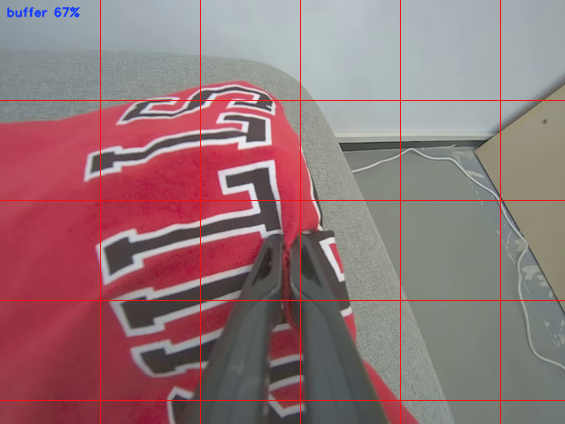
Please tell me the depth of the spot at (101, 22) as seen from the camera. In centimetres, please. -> 34.2 centimetres or so.
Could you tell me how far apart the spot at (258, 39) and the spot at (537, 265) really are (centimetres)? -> It comes to 85.7 centimetres.
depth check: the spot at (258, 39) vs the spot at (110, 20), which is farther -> The spot at (258, 39) is more distant.
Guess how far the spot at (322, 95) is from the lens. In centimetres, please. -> It's about 54.0 centimetres away.
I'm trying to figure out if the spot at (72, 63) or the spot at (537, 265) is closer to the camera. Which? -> The spot at (72, 63), by the look of it.
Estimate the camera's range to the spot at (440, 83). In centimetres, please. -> It's 59.1 centimetres away.
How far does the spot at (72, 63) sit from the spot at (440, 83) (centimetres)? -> Straight line: 63.5 centimetres.
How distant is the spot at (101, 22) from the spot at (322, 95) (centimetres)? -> 35.1 centimetres
